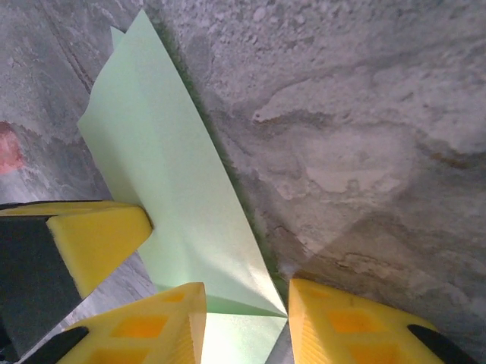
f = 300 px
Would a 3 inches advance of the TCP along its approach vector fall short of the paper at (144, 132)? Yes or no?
no
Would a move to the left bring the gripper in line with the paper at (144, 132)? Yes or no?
yes
